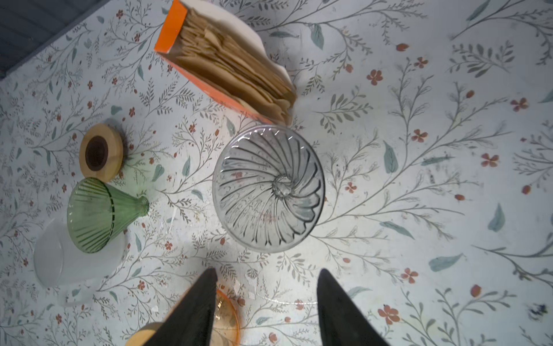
If the gripper moved sideways into the green dripper, which side of the gripper, right or left, would lead into the contact, as the camera sees it?
left
Which way, right or left, would I slide the gripper in a photo edit to move it toward the green dripper?
left
